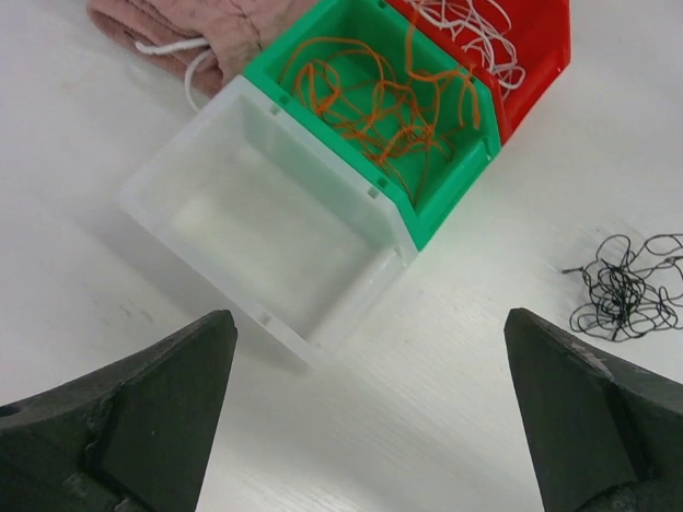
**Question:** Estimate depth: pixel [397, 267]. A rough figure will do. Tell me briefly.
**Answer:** Maybe 0.38 m.

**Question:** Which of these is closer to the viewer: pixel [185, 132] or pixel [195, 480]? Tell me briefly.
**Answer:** Pixel [195, 480] is closest.

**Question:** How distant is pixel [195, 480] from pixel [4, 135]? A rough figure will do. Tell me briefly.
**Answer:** approx 0.38 m

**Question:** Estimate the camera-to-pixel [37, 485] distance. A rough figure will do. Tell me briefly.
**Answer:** About 0.06 m.

